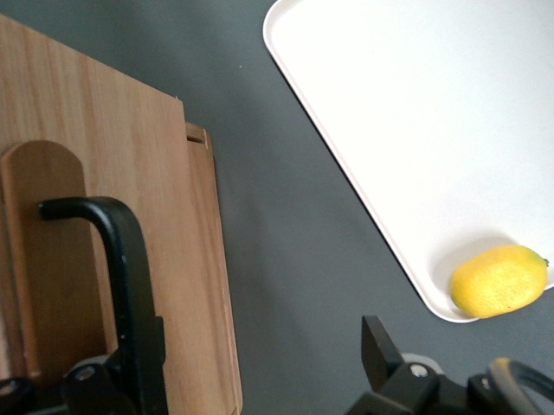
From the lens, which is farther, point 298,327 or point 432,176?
point 298,327

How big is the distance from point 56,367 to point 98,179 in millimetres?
85

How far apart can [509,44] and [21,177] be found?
1.259ft

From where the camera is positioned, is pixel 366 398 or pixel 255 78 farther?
pixel 255 78

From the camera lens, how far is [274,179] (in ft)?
1.238

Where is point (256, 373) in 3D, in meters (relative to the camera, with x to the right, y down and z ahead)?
(-0.030, 0.200, 0.400)

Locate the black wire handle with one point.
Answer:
(121, 259)

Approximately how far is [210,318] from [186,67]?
0.291 m

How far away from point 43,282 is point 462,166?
1.112ft

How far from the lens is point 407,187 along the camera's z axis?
33.8 cm

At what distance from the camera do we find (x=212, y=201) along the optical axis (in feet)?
1.250

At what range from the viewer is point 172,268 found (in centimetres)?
22.3

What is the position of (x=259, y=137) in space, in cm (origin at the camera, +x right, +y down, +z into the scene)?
(-2.5, -8.0, 37.9)

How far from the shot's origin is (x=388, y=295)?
0.352 m

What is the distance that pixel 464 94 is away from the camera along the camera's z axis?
0.318 m

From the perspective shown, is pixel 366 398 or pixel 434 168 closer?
pixel 366 398

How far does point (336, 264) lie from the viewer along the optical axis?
36.5 cm

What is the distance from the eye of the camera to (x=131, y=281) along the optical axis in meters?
0.108
